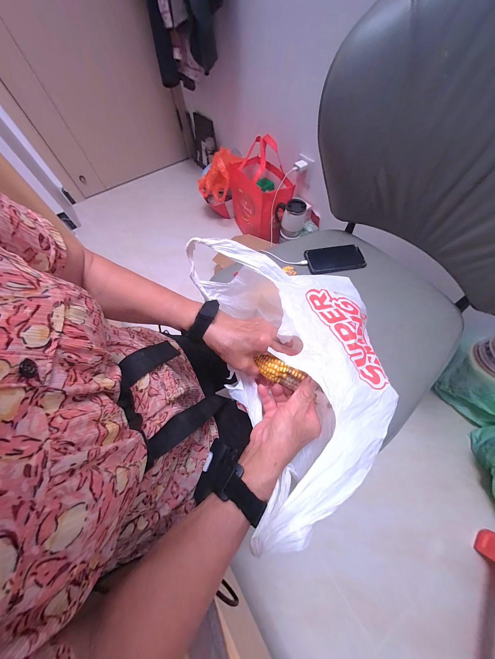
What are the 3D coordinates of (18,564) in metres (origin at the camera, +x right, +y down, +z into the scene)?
(-0.113, 0.116, 0.107)

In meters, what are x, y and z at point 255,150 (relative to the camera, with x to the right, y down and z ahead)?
(0.036, -0.826, 1.003)

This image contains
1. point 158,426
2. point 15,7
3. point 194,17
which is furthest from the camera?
point 15,7

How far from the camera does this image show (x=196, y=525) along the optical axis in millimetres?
210

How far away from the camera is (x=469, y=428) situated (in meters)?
0.72

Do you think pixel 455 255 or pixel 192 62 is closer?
pixel 455 255

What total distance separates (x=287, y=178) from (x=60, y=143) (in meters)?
1.36

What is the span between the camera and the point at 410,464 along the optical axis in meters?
0.70

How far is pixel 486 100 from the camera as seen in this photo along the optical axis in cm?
32.8

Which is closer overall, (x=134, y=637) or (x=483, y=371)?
(x=134, y=637)

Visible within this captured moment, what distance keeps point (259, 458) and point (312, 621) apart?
67.9 centimetres

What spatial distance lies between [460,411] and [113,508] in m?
1.00

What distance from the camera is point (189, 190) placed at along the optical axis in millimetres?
1496

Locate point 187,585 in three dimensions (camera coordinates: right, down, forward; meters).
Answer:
(-0.050, 0.214, 0.181)

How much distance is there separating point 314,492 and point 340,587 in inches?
27.06

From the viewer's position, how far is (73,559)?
13.2 centimetres

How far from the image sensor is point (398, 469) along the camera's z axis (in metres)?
0.69

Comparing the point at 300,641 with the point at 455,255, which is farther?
the point at 300,641

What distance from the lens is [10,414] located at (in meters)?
0.13

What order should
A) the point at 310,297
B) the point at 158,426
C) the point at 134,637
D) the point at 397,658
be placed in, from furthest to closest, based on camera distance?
the point at 397,658 > the point at 310,297 > the point at 158,426 > the point at 134,637

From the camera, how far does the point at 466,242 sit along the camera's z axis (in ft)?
1.30

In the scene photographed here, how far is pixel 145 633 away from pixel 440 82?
730 mm

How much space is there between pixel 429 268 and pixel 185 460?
63.9cm
